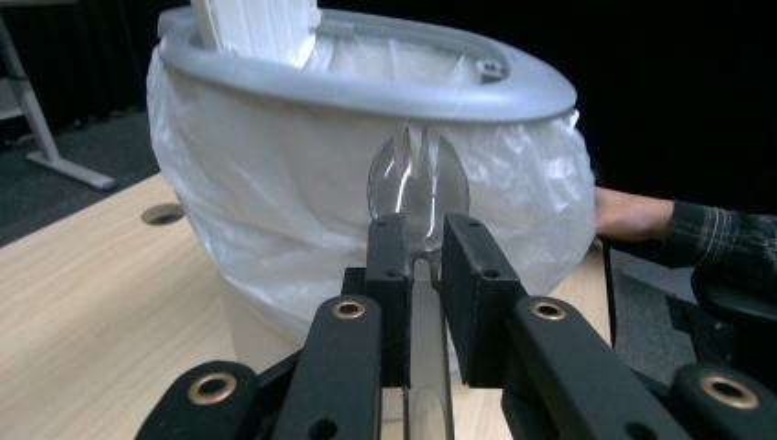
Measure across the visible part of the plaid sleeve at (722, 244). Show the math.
True size ~ 6.8 cm
Opposite edges: (716, 272), (731, 211)
Size in pixels = sqrt((731 - 716)**2 + (272 - 211)**2) = 63 px
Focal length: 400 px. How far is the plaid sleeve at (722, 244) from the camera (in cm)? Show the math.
Distance = focal length * true size / size in pixels = 400 * 6.8 / 63 = 43.2 cm
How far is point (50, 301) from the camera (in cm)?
35.8
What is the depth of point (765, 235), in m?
0.410
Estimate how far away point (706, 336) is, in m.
1.377
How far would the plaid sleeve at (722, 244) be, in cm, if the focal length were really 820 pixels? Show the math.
Distance = focal length * true size / size in pixels = 820 * 6.8 / 63 = 88.5 cm
